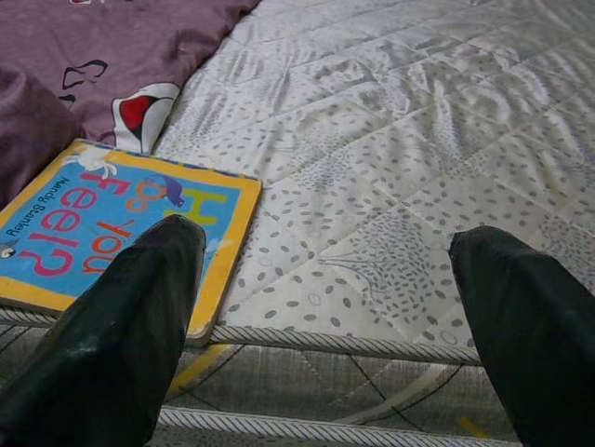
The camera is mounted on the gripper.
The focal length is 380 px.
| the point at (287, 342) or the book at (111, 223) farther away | the book at (111, 223) |
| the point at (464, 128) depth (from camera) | 428 mm |
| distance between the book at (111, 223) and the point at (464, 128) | 375 mm |
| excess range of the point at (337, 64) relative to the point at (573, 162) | 147 mm |
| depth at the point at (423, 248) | 307 mm |
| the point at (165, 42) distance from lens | 476 mm |
